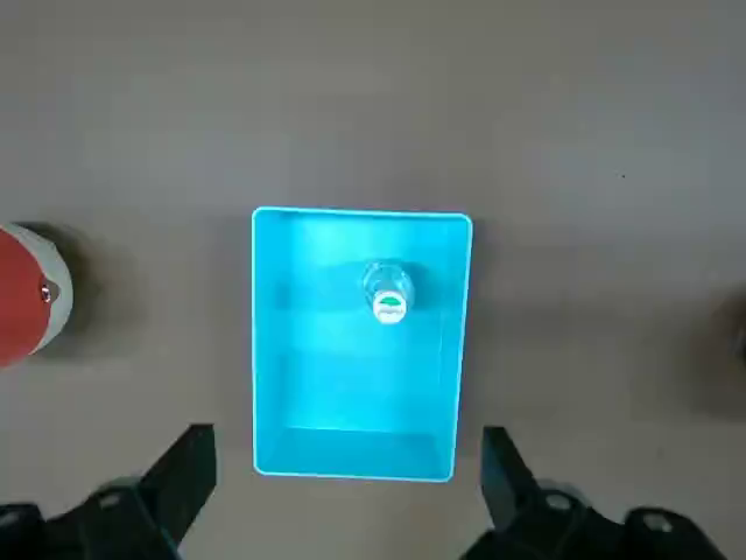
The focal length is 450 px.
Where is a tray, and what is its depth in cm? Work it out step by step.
Pixel: (304, 384)
Edges: (353, 477), (363, 210)
Size in the image = sqrt((363 - 353)^2 + (477 - 210)^2) = 267 px
True size ≈ 34.2 cm
Distance from the camera = focal length * true size / size in the image = 450 * 34.2 / 267 = 57.6 cm
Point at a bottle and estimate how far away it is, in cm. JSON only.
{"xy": [387, 293], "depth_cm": 43.1}
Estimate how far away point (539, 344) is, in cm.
62.1
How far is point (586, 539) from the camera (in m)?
0.089
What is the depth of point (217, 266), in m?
0.606
